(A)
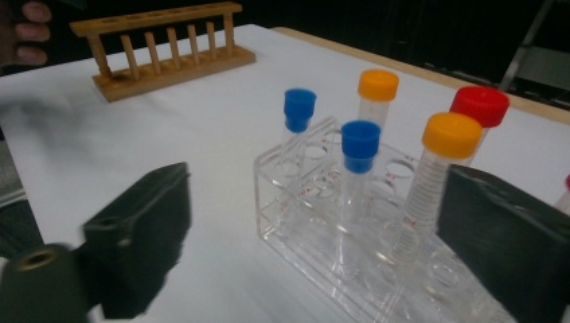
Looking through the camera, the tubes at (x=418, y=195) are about 5.5 inches away.
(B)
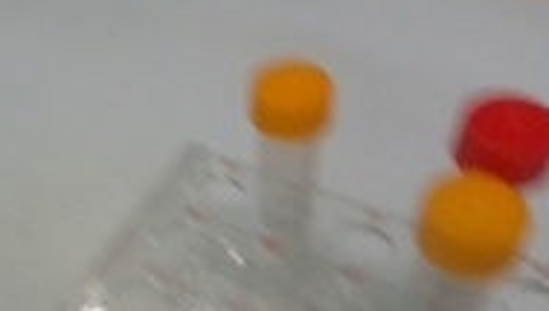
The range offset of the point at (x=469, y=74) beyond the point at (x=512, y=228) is 9.6 inches.
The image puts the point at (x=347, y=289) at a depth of 7.0 inches.
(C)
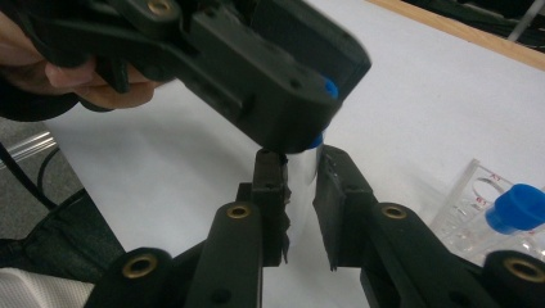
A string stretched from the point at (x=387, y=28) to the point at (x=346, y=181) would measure 16.8 inches.
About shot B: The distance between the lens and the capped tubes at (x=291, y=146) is 6.3 inches.
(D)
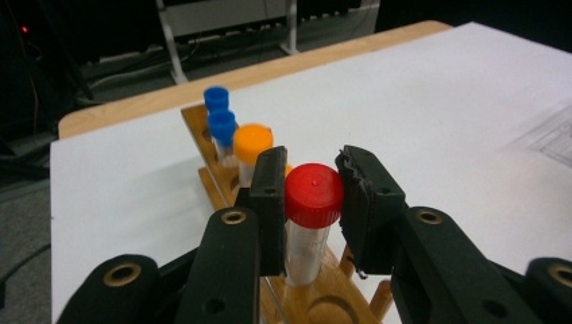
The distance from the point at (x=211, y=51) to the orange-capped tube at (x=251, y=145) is 80.7 inches.
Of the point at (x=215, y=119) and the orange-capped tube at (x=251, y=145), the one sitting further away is the point at (x=215, y=119).
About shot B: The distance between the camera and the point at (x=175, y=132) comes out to 12.8 inches.
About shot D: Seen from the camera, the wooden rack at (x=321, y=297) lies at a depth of 5.2 inches.
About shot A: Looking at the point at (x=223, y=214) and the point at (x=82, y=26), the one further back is the point at (x=82, y=26).
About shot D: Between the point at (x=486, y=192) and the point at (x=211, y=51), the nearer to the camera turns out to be the point at (x=486, y=192).
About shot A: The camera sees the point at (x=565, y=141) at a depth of 12.7 inches.
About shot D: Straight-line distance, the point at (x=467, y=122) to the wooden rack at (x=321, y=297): 13.6 inches.
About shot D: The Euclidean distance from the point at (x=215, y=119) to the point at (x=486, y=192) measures 10.7 inches.
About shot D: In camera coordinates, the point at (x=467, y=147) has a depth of 13.3 inches.
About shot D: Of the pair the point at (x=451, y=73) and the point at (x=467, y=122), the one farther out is the point at (x=451, y=73).
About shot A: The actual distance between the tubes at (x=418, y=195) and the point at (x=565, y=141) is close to 12.2 inches.
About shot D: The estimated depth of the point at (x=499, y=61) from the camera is 19.7 inches.
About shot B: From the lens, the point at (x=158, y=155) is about 12.2 inches away.
